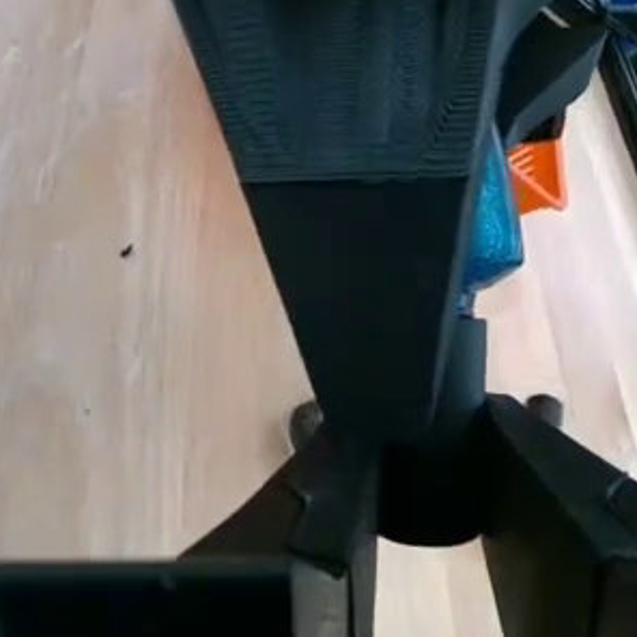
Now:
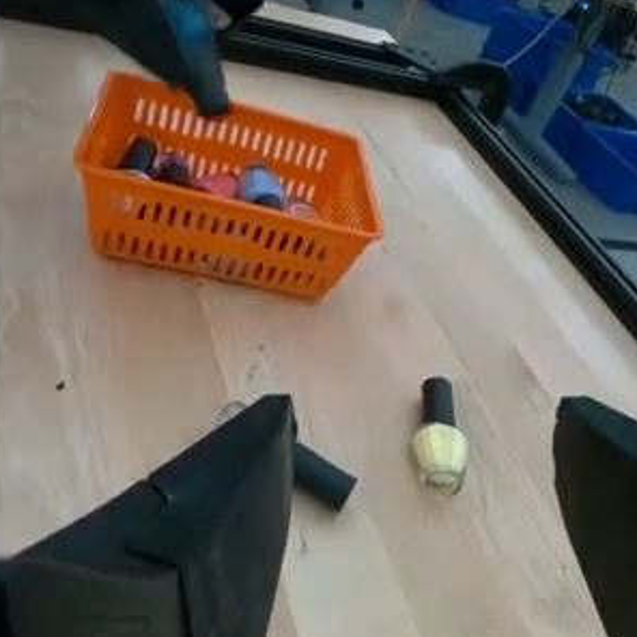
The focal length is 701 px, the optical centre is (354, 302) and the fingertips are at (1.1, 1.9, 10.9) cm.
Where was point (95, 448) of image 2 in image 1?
[151, 361]
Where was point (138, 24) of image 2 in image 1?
out of view
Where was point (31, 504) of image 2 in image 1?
[53, 419]
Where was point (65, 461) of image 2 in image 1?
[109, 368]
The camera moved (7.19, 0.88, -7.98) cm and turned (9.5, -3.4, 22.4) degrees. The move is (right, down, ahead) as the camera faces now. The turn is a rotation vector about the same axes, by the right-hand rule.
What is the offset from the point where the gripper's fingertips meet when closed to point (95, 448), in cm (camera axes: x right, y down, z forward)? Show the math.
Same point in image 1: (151, 361)
Lens distortion: small
Without the rotation = (151, 361) rotated by (-9.5, 3.4, -22.4) degrees = (249, 544)
Disparity in x = 249 - 95 = 154 px
Pixels from centre = 249 - 354 = -105 px
Depth = (focal length × move right - pixels from centre × move ahead) / disparity = (701 × 7.19 - (-105) × (-7.98)) / 154 = (5040.19 - 837.9) / 154 = 4202.29 / 154 = 27.3 cm
Right of the camera = (x - centre x) × depth / focal length = (95 - 354) × 27.3 / 701 = -10.1 cm
Down from the camera = (y - centre y) × depth / focal length = (448 - 302) × 27.3 / 701 = 5.7 cm
Offset = (right, down, depth) - fingertips = (-10.1, 5.7, 27.3) - (1.1, 1.9, 10.9) = (-11.2, 3.8, 16.4) cm
If I closed now, would that point be between the fingertips? no
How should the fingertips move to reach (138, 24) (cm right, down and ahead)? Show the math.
Same point in image 1: out of view, so can't triangulate
Estimated depth ≈ 30.1 cm
Right of the camera = (x - centre x) × depth / focal length = (138 - 354) × 30.1 / 701 = -9.3 cm
Down from the camera = (y - centre y) × depth / focal length = (24 - 302) × 30.1 / 701 = -11.9 cm
Offset = (right, down, depth) - fingertips = (-9.3, -11.9, 30.1) - (1.1, 1.9, 10.9) = (-10.4, -13.8, 19.2) cm
If I closed now, would that point be between the fingertips? no
